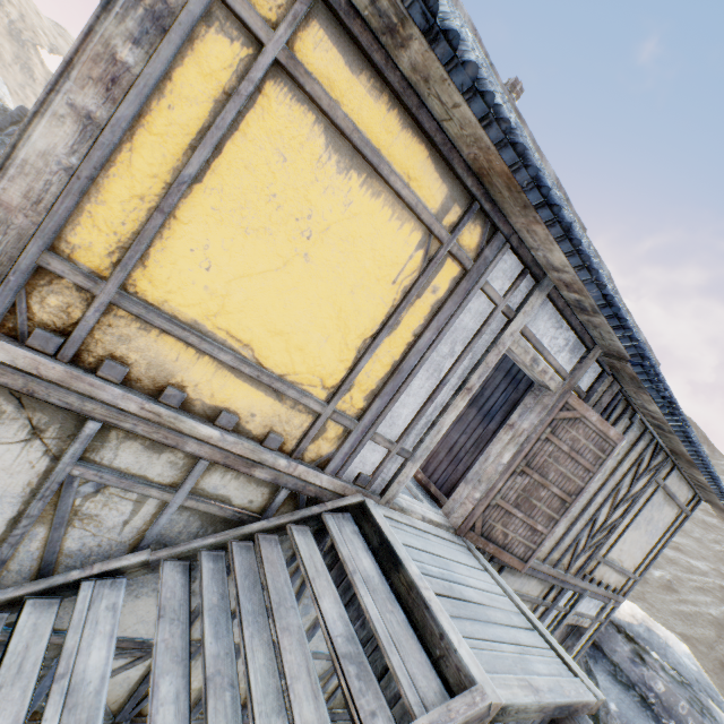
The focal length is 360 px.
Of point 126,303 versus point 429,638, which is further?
point 429,638

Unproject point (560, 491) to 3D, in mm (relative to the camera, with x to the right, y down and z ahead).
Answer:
(2526, 1648, 4605)

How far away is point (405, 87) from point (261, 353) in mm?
2125

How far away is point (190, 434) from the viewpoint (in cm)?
269

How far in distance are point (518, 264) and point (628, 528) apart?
6.18 meters

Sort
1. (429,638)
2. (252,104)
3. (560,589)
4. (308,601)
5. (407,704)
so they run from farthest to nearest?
(560,589) → (308,601) → (429,638) → (252,104) → (407,704)

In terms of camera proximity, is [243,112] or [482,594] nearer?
[243,112]

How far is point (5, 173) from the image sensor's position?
1877 mm

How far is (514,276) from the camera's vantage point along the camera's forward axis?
353 centimetres

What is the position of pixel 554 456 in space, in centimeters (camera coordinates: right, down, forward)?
(238, 117, 447)

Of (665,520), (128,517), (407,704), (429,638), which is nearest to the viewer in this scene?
(407,704)

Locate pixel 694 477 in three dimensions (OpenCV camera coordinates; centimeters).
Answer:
(593, 207, 647)

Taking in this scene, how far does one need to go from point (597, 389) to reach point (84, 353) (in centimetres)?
550

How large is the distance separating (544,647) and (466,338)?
9.32ft

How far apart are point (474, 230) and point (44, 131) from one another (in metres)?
2.93

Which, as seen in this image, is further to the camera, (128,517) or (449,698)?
(128,517)

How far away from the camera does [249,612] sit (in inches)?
96.8

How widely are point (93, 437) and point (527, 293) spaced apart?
3.89 metres

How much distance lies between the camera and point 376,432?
11.3ft

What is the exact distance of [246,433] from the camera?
9.62 feet

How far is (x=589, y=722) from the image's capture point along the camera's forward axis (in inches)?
113

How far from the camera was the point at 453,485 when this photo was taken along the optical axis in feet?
18.3

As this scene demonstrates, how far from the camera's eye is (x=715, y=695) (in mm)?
8461
